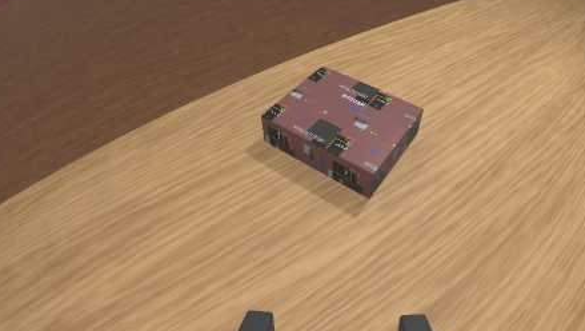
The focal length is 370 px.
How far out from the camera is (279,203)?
13.07 inches

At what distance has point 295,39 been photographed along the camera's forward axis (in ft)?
6.541

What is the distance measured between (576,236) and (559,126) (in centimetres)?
16.6

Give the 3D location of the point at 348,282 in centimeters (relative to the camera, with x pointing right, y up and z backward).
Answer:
(4.2, -9.2, -27.9)

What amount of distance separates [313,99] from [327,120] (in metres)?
0.034

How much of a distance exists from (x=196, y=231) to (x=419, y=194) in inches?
8.04

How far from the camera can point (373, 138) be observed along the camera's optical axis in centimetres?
32.7

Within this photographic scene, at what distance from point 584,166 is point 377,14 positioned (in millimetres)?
2092

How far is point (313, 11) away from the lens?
7.274 ft

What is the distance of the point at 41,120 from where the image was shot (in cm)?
168.2

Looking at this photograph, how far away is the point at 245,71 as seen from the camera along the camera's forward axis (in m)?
1.813

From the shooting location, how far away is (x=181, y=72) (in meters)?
1.843

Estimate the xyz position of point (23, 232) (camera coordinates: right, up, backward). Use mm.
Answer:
(-286, -73, -319)

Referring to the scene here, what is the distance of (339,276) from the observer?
283 millimetres
